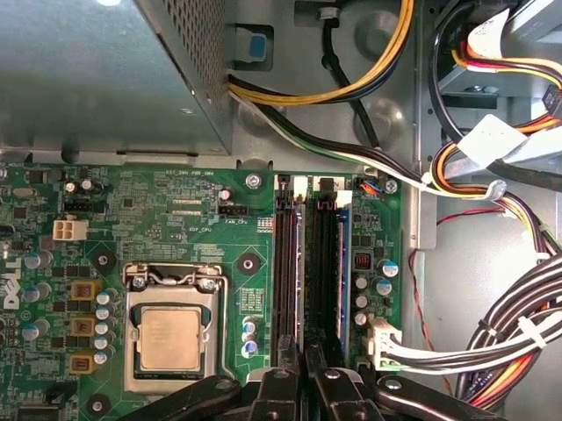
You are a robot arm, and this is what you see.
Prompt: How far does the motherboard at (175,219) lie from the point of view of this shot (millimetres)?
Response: 182 mm

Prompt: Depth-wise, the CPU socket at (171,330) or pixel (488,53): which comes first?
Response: pixel (488,53)

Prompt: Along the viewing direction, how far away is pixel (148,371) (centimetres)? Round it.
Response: 17 cm

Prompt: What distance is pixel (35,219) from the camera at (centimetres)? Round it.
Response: 18 cm

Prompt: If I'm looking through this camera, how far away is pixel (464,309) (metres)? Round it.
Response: 0.20 m

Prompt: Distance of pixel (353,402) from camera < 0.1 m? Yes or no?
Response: yes

